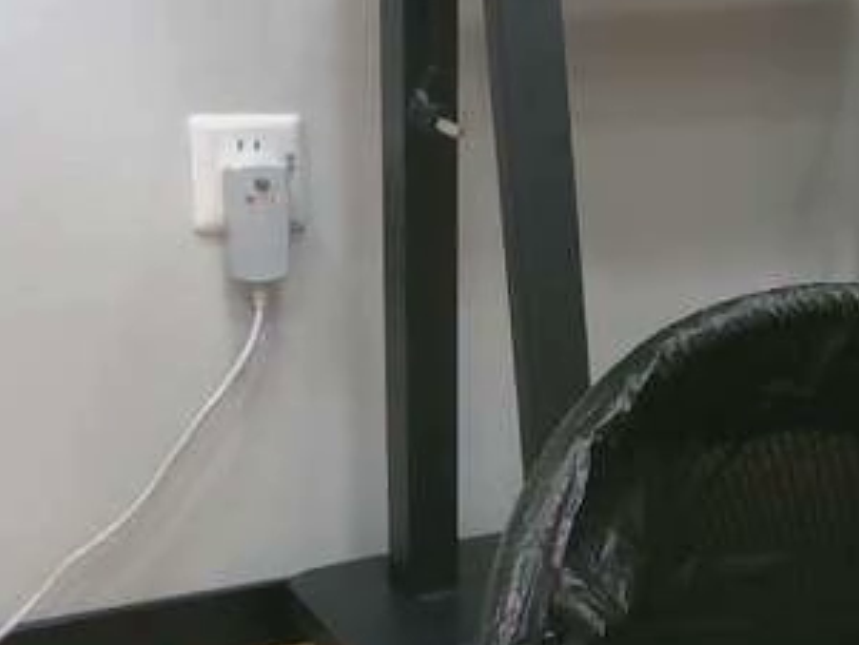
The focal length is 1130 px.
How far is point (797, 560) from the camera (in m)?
0.267
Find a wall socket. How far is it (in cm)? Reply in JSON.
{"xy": [221, 138], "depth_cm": 81.1}
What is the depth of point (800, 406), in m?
0.255
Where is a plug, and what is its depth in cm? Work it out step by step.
Pixel: (252, 186)
Edge pixels: (253, 163), (261, 283)
Span in pixels = sqrt((261 - 253)**2 + (283 - 163)**2) = 120 px
Real span ~ 8.6 cm
Distance from the camera = focal length * real span / span in pixels = 1130 * 8.6 / 120 = 81.0 cm
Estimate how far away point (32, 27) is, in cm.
74.9
